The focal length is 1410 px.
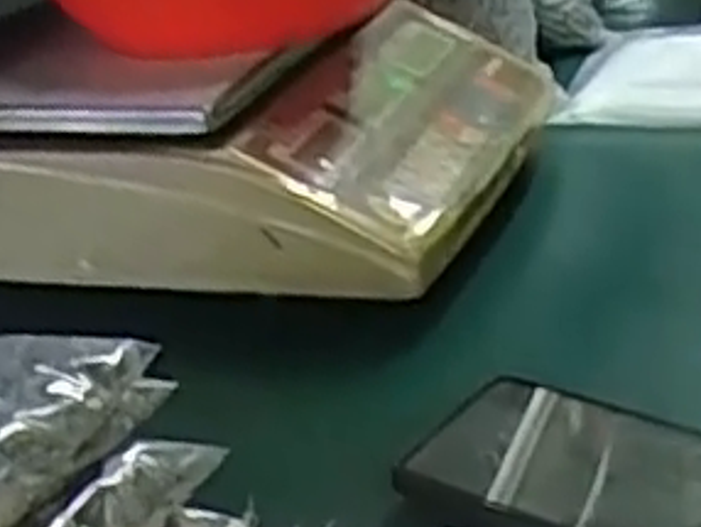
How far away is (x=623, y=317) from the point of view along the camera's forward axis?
674 millimetres

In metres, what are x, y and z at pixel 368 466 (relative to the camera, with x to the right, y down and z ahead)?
(0.009, 0.104, 0.716)

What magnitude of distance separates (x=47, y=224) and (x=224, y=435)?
14.0 cm

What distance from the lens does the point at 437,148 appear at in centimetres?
72.5

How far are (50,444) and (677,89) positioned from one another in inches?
21.84

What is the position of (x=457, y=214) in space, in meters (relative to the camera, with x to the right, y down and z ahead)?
(0.052, -0.024, 0.689)

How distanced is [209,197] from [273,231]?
0.110ft

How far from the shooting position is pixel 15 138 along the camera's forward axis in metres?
0.69

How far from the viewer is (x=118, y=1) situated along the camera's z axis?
0.71 m

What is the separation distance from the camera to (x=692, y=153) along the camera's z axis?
0.83m

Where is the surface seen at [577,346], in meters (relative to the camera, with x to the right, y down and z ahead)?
(0.108, 0.040, 0.664)

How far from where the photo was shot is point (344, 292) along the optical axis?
25.94 inches

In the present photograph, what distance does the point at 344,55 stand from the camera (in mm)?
770

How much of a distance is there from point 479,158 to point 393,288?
118mm

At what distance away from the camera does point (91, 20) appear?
2.401 ft

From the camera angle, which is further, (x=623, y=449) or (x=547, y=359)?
(x=547, y=359)

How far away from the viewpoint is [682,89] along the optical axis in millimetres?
874

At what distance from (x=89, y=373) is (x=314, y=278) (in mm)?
208

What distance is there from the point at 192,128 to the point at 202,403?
154 mm

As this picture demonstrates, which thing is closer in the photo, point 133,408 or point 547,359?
point 133,408
